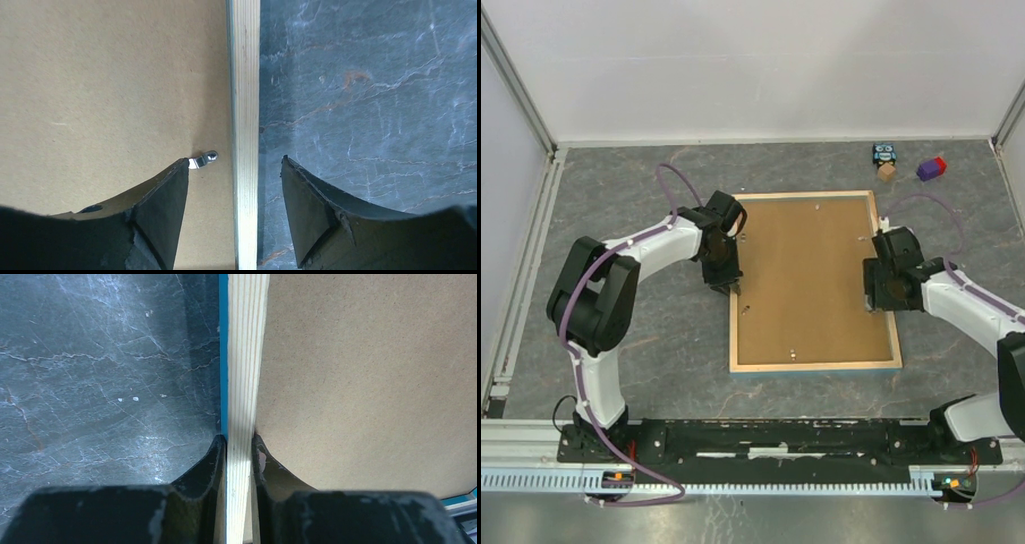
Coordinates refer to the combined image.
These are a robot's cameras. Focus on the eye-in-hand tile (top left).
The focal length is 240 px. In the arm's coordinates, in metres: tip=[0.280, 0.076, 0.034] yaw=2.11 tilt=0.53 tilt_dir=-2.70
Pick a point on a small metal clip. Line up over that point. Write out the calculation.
Small metal clip: pixel (203, 160)
Going straight down, the gripper lands at: (233, 153)
Gap right in the image ~ -0.020 m
Gap up in the image ~ -0.007 m
Image right, in the arm's axes = (cos(yaw), sin(yaw)) = (cos(2.11), sin(2.11)) = (-0.513, 0.858)
Image up, in the arm's axes = (-sin(yaw), cos(yaw)) = (-0.858, -0.513)
Move = gap right * image right + gap up * image up = -0.020 * (-0.513, 0.858) + (-0.007) * (-0.858, -0.513) = (0.016, -0.014) m
Target = tip + move = (0.280, 0.076) + (0.016, -0.014) = (0.296, 0.062) m
Distance to move = sqrt(0.016**2 + (-0.014)**2) = 0.021 m
Lined up to begin with (within 0.02 m)? 0.021 >= 0.02, so no
